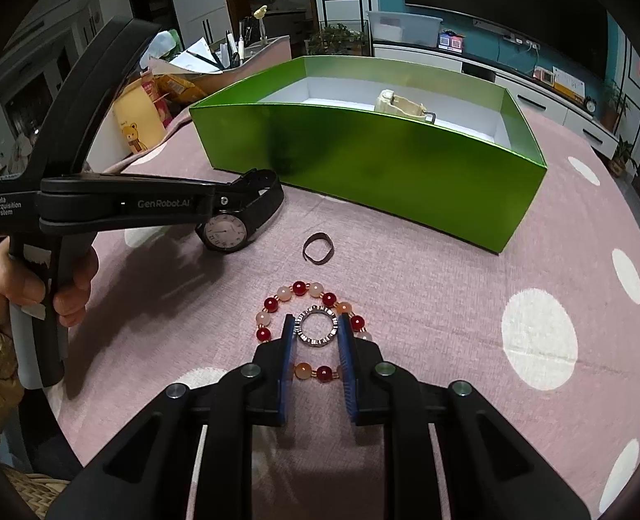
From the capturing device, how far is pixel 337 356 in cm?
12.1

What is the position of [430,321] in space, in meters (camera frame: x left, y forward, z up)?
(-0.060, 0.127, -0.034)

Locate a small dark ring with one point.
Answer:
(318, 248)

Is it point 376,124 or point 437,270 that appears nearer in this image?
point 376,124

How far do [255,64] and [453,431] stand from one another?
0.54 metres

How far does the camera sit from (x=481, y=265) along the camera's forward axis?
5.62 inches

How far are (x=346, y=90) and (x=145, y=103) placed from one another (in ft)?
1.02

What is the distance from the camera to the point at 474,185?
0.12 meters

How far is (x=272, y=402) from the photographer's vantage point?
65 mm

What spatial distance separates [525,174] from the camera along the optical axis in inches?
3.71

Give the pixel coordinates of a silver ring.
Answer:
(316,328)

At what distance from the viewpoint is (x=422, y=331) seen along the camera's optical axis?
12.4cm

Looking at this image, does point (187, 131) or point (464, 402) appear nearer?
point (464, 402)

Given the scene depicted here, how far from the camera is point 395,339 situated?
0.12 meters

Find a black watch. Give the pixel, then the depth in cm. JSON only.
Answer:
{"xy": [232, 228], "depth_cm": 15.7}

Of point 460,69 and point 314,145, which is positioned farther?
point 460,69

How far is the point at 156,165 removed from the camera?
0.27 m

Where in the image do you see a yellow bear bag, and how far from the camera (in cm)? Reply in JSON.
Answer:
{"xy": [137, 125], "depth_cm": 27.6}

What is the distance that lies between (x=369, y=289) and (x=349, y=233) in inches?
1.74

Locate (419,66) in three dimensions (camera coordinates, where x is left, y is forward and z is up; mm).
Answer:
(-120, 220, 230)
